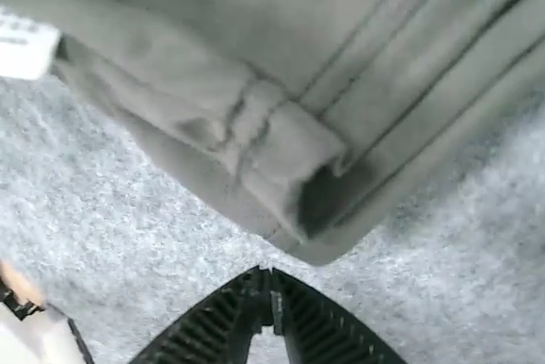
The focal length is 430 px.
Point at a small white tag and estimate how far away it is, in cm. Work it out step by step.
Location: (28, 41)
Endpoints: (30, 20), (30, 79)
Span in pixels = 79 − 20 = 59 px
Physical span ≈ 1.8 cm
Distance = focal length × physical span / span in pixels = 430 × 1.8 / 59 = 13.1 cm
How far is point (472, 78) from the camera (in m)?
0.10
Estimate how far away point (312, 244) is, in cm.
14.3
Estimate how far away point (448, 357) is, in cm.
16.7
